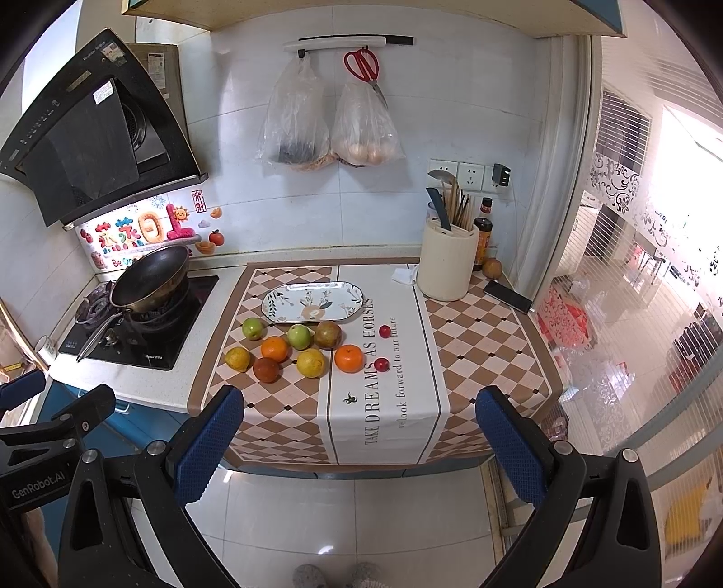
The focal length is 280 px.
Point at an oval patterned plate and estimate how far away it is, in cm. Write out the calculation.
Pixel: (313, 302)
Edges: (260, 306), (364, 299)
Apparent span = √((364 − 260)² + (306 − 299)²) = 104 px
Real span ≈ 28.7 cm
Depth = focal length × real span ÷ apparent span = 280 × 28.7 ÷ 104 = 77.3 cm
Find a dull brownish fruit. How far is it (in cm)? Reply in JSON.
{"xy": [328, 335], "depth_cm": 62.7}
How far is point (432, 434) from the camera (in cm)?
58.1
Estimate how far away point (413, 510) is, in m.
0.962
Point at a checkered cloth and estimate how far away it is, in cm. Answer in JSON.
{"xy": [475, 344], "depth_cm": 65.1}
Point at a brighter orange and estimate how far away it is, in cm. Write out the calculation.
Pixel: (349, 358)
Edges: (333, 359), (364, 359)
Apparent span = 364 − 333 = 31 px
Real span ≈ 6.8 cm
Depth = focal length × real span ÷ apparent span = 280 × 6.8 ÷ 31 = 61.4 cm
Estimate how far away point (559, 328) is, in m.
1.167
